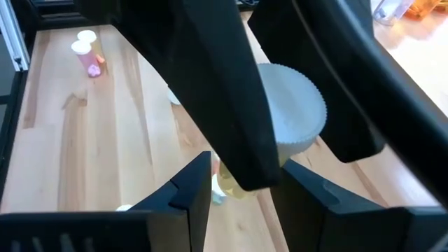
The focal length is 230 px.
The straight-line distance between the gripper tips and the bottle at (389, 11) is 0.336 metres.
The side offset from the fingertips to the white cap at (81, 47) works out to 0.234 metres left.
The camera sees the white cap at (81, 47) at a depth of 0.356 metres.
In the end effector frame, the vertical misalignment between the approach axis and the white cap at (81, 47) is 0.043 metres up.
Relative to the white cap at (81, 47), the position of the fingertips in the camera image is lower.
